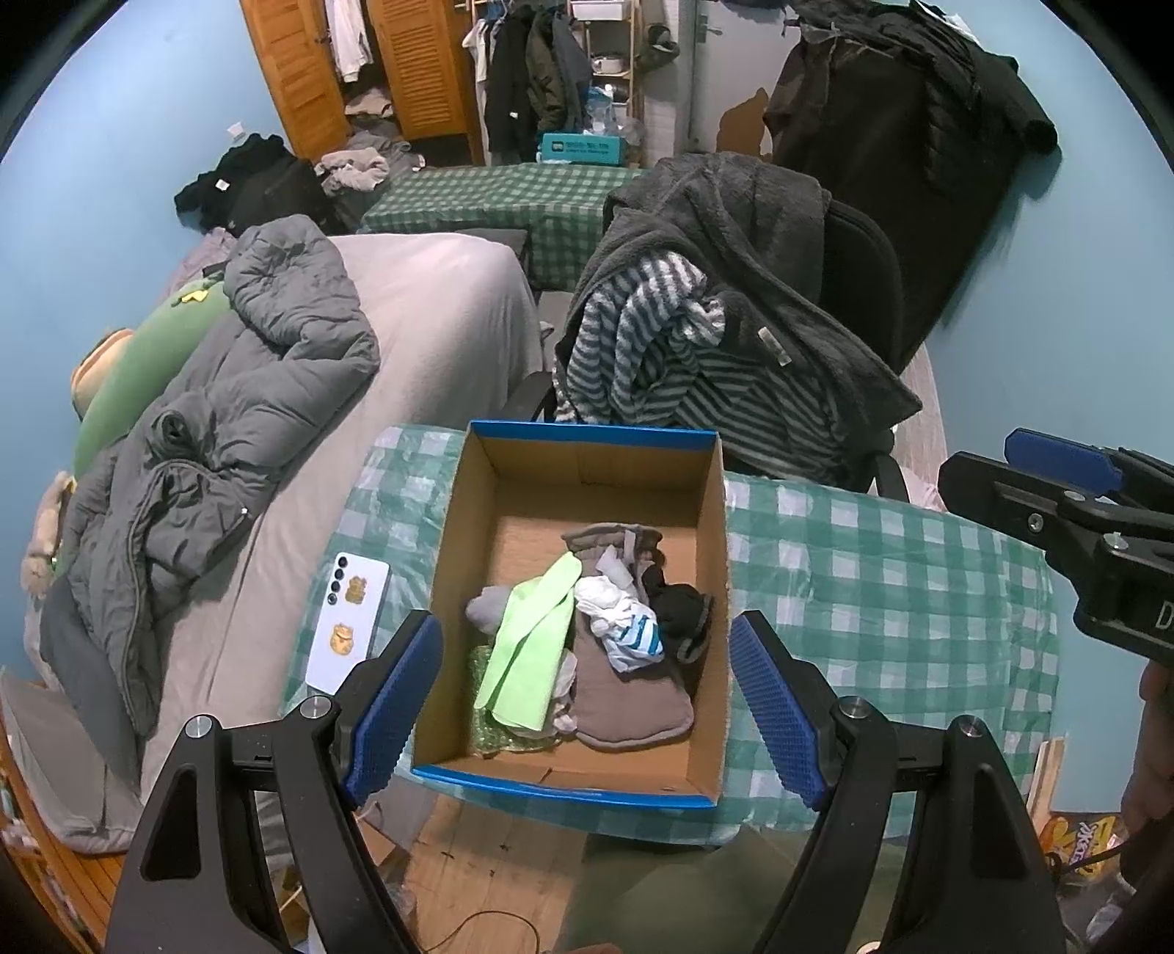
Since the white phone located at (345,632) won't move, the black sock located at (682,610) must go to the left in the image to meet it.
Horizontally in the image, the light green cloth located at (532,646) is, relative to the white phone located at (345,632), to the right.
